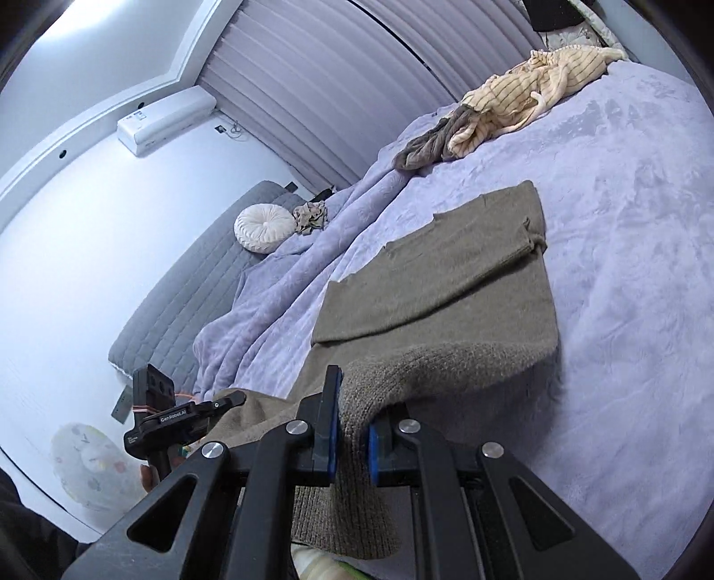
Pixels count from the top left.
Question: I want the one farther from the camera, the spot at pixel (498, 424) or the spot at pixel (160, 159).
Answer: spot at pixel (160, 159)

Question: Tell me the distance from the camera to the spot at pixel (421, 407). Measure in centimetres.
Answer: 10.5

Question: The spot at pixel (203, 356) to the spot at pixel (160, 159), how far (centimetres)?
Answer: 162.1

